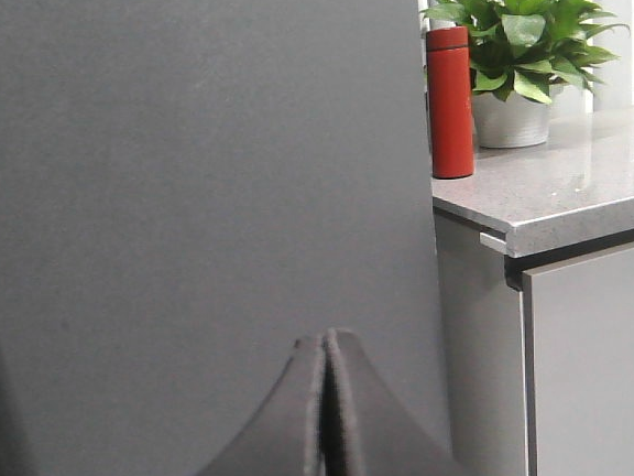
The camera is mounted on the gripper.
Determine the distance from the surface at (80, 11) to the surface at (124, 413). In mm, please.
351 millimeters
Not the pixel distance, the real one: how far is the surface at (193, 252) from the potted plant near (515, 34)? In mm, please.
853 millimeters
Can you see a red bottle? Yes or no?
yes
